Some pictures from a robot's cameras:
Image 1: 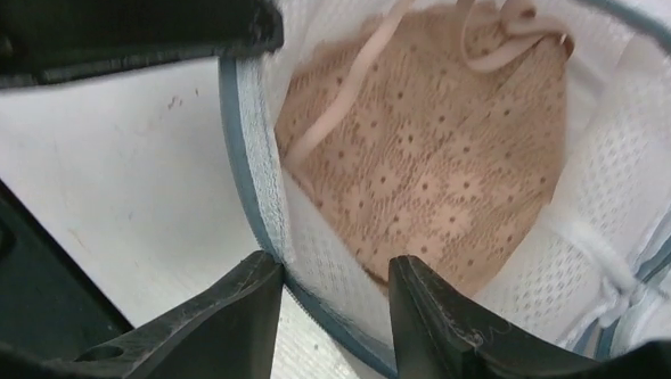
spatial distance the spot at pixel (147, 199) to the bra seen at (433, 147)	165 millimeters.
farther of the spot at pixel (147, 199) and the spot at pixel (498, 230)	The spot at pixel (147, 199).
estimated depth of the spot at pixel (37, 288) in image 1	285 millimeters.
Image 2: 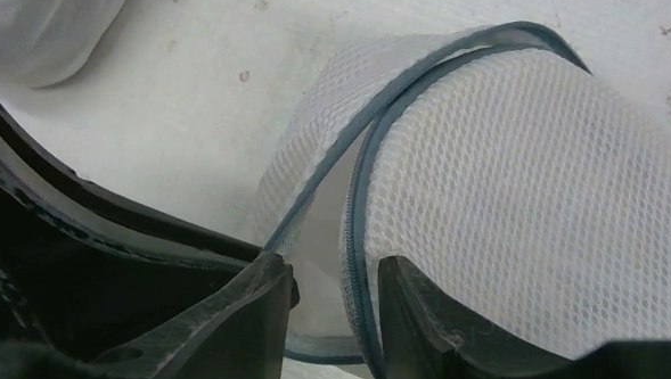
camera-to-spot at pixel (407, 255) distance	142 millimeters.
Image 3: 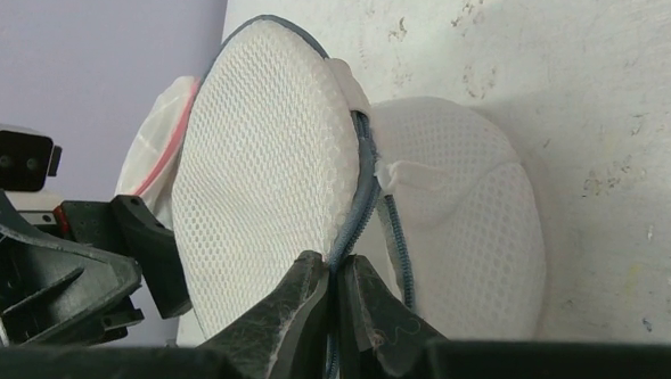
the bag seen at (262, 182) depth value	192 millimeters.
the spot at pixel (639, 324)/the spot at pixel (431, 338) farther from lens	The spot at pixel (639, 324).
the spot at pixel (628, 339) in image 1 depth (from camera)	222 millimeters.
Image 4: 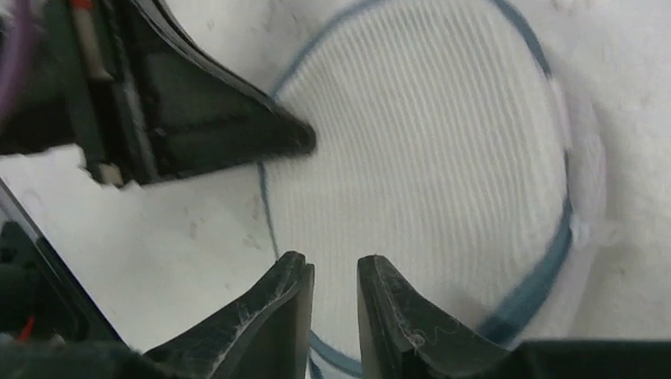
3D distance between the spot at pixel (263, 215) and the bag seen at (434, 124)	132 millimeters.
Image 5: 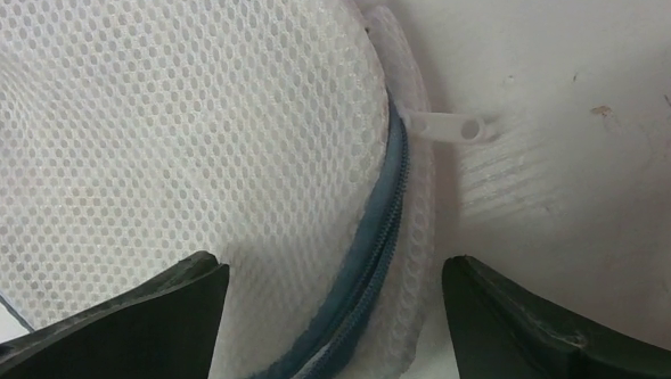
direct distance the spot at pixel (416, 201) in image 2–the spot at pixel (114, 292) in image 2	90 millimeters.
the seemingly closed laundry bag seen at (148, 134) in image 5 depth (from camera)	146 millimeters.
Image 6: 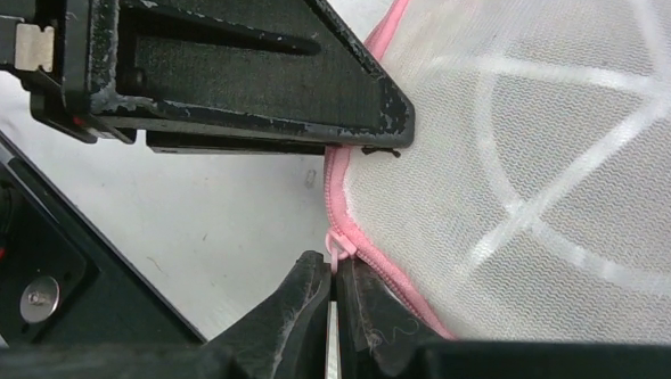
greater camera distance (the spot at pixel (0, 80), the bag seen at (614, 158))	The spot at pixel (0, 80).
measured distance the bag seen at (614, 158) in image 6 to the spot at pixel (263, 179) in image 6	201 millimeters.
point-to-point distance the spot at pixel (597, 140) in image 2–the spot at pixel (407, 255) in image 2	70 millimeters.
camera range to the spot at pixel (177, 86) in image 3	535 millimeters.
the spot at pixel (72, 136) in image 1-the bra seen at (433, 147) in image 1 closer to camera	The bra seen at (433, 147) in image 1.
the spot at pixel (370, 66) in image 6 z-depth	139 millimeters.
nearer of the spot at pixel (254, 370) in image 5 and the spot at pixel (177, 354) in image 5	The spot at pixel (177, 354) in image 5.
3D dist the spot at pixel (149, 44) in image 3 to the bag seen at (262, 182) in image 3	672 millimeters.
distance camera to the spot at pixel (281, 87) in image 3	175 millimeters.
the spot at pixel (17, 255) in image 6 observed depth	330 millimeters.
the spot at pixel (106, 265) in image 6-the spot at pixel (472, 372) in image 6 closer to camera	The spot at pixel (472, 372) in image 6.
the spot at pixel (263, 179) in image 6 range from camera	304 millimeters.
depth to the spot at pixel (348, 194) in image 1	253 millimeters.
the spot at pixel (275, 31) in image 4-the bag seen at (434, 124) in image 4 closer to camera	The bag seen at (434, 124) in image 4.
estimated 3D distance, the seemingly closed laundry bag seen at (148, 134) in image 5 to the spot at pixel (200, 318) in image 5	57 millimeters.
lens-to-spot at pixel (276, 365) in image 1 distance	250 millimeters.
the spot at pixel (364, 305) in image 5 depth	124 millimeters.
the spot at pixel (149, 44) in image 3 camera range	771 millimeters.
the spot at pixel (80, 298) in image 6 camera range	311 millimeters.
